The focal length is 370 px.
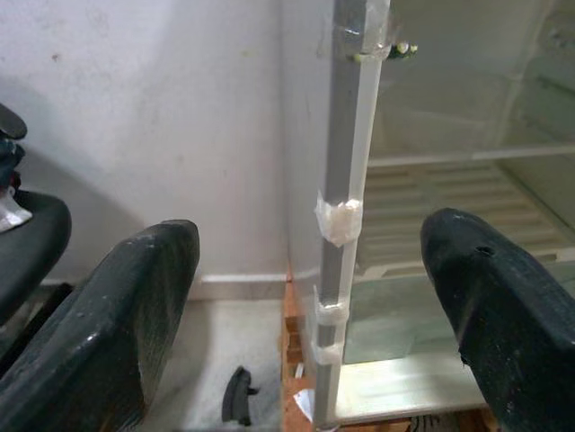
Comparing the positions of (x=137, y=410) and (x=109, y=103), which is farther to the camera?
(x=109, y=103)

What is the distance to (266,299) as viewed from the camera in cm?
104.3

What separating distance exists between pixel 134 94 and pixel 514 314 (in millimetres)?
757

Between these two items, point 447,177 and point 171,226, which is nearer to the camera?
point 171,226

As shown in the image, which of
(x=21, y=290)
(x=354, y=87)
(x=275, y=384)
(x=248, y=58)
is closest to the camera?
(x=354, y=87)

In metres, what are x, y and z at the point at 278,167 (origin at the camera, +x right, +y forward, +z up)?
(-0.027, 0.795, 0.104)

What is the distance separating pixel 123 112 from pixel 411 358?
715 millimetres

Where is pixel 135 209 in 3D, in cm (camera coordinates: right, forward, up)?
(-36.8, 86.0, 1.5)

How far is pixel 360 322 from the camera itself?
56.2 centimetres

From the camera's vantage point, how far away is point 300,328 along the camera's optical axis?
2.211 feet

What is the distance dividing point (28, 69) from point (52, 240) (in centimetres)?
32.5

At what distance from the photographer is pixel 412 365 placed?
0.629 m

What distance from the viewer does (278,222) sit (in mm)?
883

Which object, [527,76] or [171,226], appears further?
[527,76]

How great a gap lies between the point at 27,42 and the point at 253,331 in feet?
2.595

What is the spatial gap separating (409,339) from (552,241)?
0.263 meters

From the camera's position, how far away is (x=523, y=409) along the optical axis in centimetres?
6.3

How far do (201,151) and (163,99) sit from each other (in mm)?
127

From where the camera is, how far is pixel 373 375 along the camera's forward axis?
62.1 cm

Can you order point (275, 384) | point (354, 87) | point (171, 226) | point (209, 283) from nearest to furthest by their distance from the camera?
point (171, 226), point (354, 87), point (275, 384), point (209, 283)

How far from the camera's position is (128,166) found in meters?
0.791

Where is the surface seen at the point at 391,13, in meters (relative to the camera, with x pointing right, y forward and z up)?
(0.060, 0.212, 0.119)

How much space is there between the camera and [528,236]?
1.692 ft
